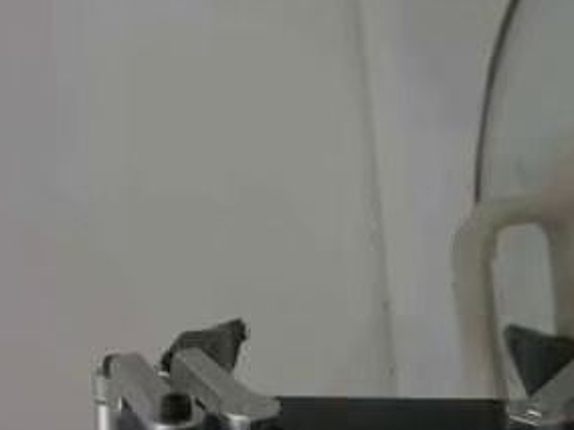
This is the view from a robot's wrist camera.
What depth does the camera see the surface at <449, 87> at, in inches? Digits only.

14.1

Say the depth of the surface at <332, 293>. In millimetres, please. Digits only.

554

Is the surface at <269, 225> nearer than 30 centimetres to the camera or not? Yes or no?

No

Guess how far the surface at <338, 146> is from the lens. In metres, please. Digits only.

0.543

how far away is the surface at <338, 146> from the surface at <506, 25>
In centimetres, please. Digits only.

26.6

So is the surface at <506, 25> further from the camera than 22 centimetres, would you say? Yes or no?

Yes

